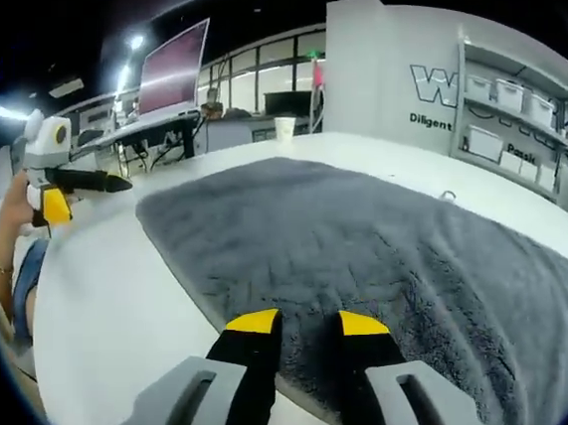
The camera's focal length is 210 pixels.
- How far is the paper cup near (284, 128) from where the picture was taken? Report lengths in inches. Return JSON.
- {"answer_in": 26.5}
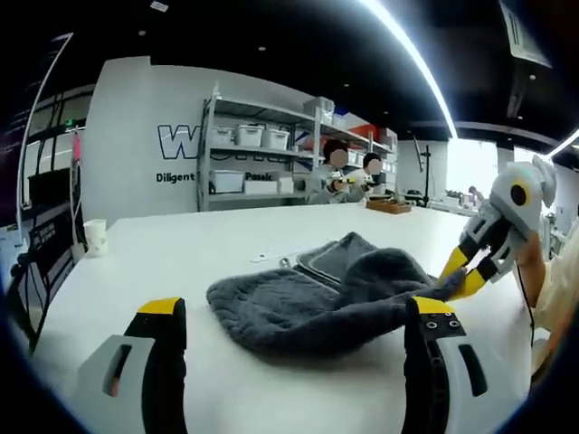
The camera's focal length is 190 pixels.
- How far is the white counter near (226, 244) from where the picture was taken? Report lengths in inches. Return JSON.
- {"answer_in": 19.2}
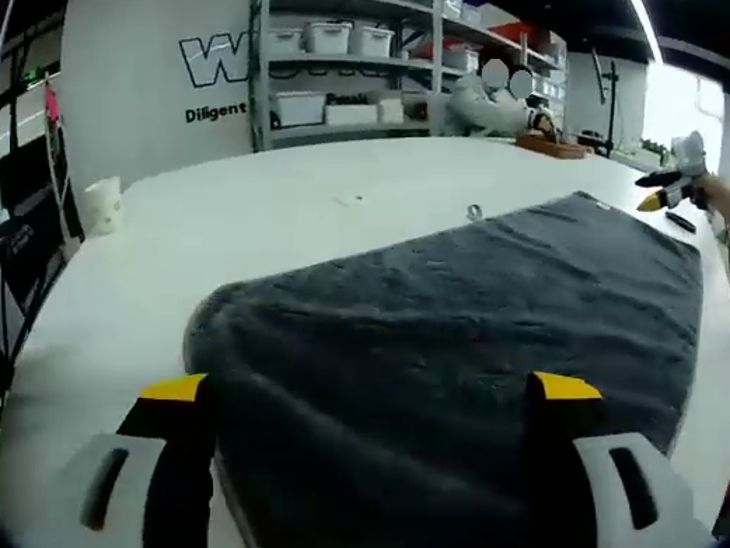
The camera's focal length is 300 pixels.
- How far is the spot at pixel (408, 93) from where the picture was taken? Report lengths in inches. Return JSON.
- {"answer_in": 103.3}
